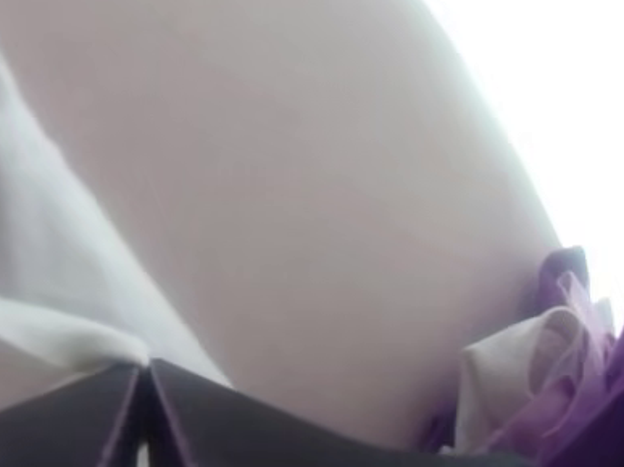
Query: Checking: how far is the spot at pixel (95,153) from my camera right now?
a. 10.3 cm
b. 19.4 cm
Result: b. 19.4 cm
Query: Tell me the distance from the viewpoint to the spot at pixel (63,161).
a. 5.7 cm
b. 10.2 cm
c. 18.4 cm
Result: c. 18.4 cm
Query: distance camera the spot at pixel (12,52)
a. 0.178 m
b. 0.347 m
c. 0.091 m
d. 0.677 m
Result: a. 0.178 m
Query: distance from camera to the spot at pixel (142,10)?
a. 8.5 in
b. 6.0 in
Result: a. 8.5 in
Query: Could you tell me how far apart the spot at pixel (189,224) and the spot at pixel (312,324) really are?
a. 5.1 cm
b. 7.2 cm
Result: b. 7.2 cm
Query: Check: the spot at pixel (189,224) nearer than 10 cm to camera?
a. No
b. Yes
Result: a. No
